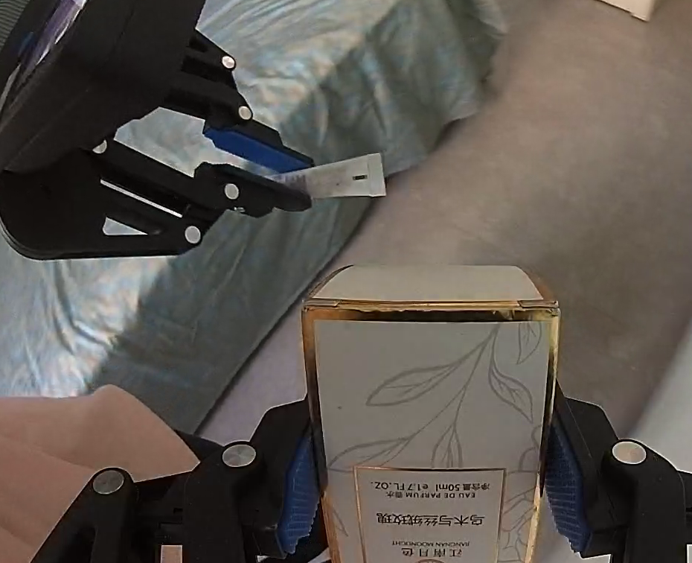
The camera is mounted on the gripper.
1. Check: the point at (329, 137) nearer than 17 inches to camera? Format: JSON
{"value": false}
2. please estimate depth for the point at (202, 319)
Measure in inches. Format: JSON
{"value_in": 31.7}
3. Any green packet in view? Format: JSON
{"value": false}
